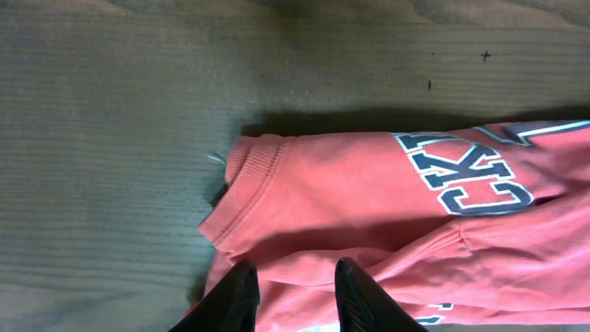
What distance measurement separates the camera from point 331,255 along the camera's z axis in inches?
7.00

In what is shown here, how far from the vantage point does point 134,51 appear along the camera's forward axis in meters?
0.171

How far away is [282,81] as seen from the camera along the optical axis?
17.9 centimetres

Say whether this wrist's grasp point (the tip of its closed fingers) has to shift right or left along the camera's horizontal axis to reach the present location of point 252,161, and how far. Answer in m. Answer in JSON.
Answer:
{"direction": "left", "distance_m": 0.024}

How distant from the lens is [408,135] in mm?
172

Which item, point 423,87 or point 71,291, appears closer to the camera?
point 423,87

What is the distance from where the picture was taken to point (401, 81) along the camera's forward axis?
0.597 feet

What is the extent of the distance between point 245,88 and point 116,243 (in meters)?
0.134

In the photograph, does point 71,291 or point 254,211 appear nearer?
point 254,211

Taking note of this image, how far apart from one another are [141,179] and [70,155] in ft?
0.145

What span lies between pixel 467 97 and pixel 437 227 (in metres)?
0.083

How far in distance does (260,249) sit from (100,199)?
10.8 cm

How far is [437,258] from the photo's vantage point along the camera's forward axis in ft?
0.613

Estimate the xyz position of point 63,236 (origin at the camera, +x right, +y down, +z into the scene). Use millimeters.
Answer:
(-154, 46, 194)

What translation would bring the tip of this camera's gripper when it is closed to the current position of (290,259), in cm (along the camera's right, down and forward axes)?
(-0.3, 2.1, 8.3)

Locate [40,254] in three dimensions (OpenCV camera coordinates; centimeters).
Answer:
(-17.0, 5.8, 19.6)

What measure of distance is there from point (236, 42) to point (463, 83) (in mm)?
140

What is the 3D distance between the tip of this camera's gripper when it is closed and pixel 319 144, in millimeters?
89

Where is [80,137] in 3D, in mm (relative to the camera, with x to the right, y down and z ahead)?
(-132, -18, 180)

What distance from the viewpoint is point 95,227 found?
0.637 ft

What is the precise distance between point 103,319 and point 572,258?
12.45 inches

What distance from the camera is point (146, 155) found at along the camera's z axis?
0.185 metres

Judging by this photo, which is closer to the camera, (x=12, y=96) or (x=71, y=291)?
(x=12, y=96)

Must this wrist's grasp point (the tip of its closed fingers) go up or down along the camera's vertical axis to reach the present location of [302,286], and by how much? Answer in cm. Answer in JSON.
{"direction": "down", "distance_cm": 4.1}

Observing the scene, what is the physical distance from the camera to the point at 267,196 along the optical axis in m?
0.174
